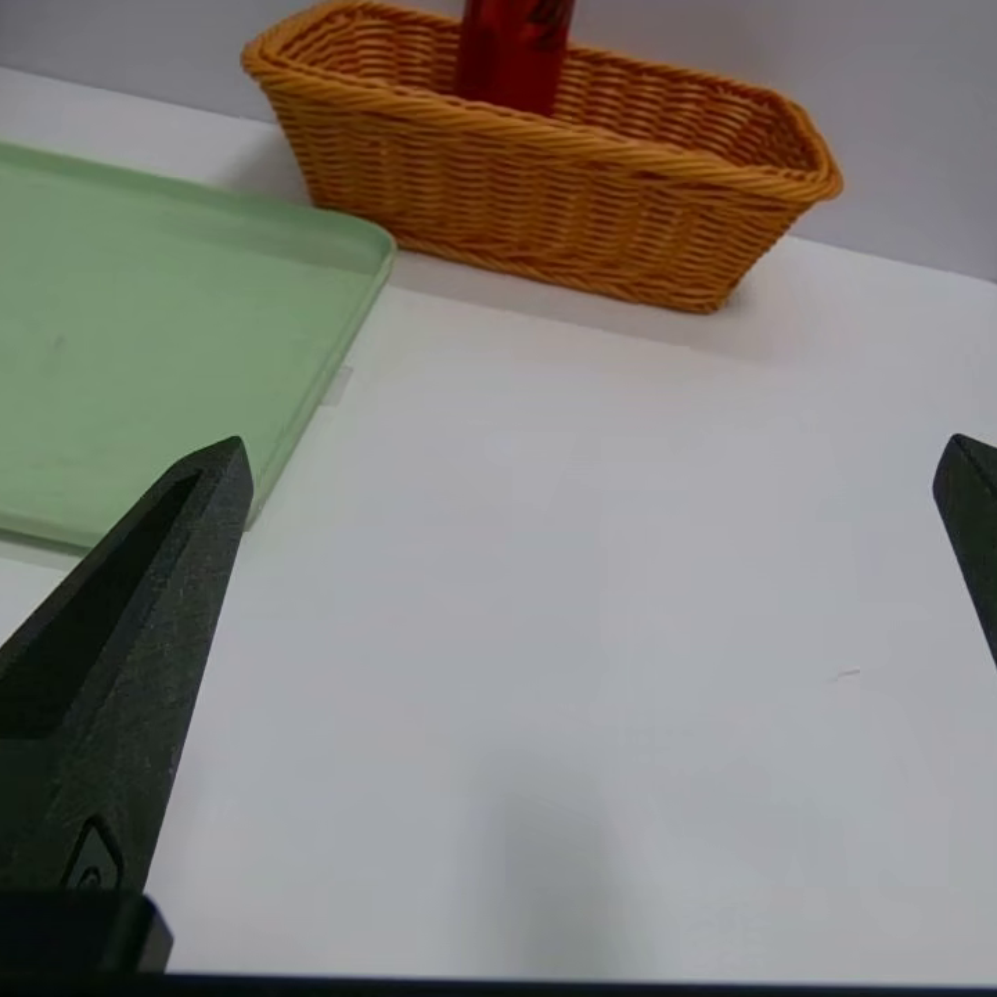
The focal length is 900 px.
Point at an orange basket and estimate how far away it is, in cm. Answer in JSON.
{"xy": [625, 198], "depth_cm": 42.5}
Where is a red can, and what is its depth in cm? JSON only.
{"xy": [508, 43], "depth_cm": 45.1}
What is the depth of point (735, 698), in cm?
26.8
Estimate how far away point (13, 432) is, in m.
0.303
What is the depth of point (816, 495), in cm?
36.4
